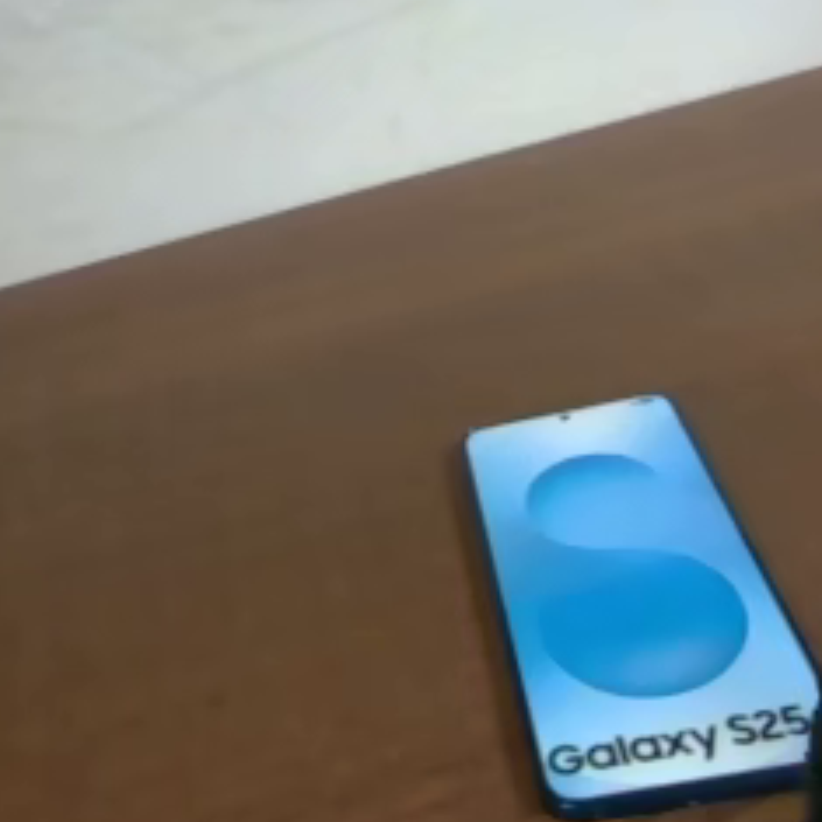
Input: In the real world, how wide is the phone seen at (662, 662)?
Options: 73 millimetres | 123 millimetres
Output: 73 millimetres
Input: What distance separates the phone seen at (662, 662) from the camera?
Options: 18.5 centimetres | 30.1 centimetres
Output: 30.1 centimetres
